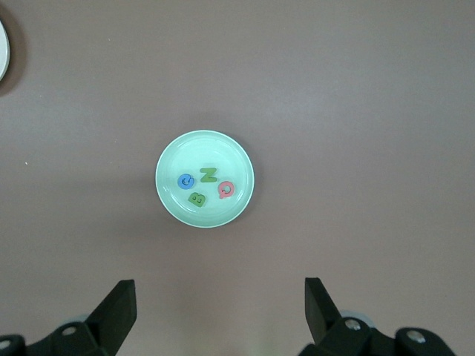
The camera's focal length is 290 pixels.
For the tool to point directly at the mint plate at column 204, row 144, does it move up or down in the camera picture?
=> up
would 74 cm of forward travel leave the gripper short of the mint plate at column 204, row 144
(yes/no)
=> no
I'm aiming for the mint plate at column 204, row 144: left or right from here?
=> left
